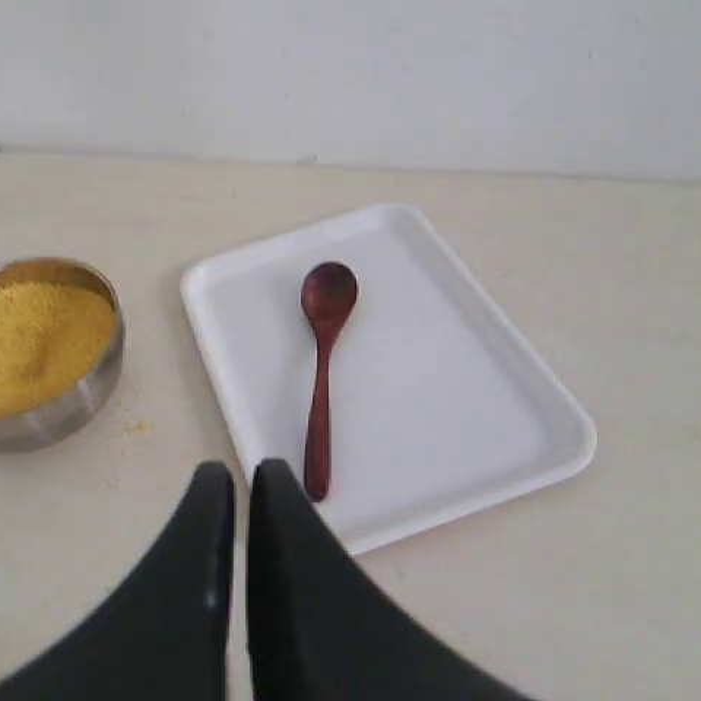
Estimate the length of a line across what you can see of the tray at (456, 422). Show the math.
Physical span ≈ 19.4 cm
Opposite edges: (228, 426), (509, 324)
Span in pixels = sqrt((509 - 228)^2 + (426 - 324)^2) = 299 px
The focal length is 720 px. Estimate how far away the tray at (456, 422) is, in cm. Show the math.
Distance from the camera = focal length * physical span / span in pixels = 720 * 19.4 / 299 = 46.7 cm
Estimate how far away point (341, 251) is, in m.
0.557
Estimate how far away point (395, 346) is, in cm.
48.5
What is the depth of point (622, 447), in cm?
41.1
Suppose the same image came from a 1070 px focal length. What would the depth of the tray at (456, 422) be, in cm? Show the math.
Distance from the camera = focal length * physical span / span in pixels = 1070 * 19.4 / 299 = 69.4 cm
